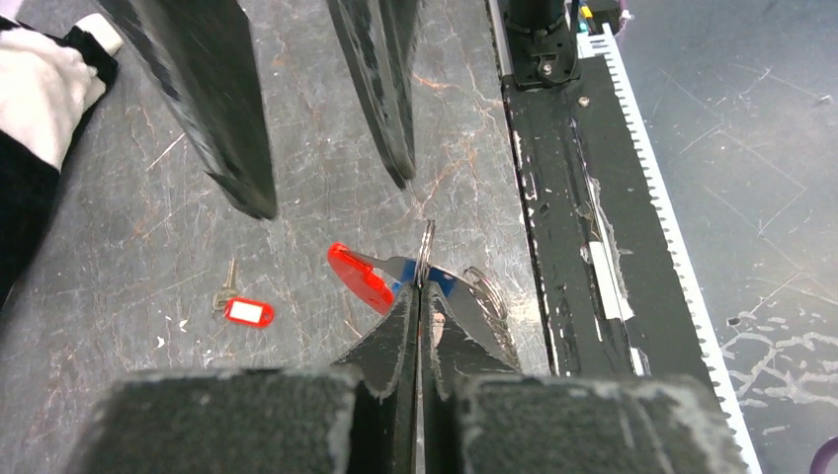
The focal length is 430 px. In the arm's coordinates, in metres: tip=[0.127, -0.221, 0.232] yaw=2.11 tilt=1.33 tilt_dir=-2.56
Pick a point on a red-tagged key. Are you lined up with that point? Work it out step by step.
Red-tagged key: at (245, 311)
Spot straight below the gripper: (469, 375)
Offset right in the picture: about -0.203 m
Offset up in the picture: about 0.061 m
Picture right, in the arm's axes = (cos(yaw), sin(yaw)) = (cos(2.11), sin(2.11)) = (-0.513, 0.858)
Picture up, in the arm's axes = (-sin(yaw), cos(yaw)) = (-0.858, -0.513)
Move = offset right * picture right + offset up * picture up = -0.203 * (-0.513, 0.858) + 0.061 * (-0.858, -0.513) = (0.052, -0.205) m
New position = tip + move = (0.127, -0.221) + (0.052, -0.205) = (0.179, -0.426) m
Distance to move = sqrt(0.052^2 + (-0.205)^2) = 0.211 m
Lined up (within 0.02 m)? 0.211 >= 0.02, so no
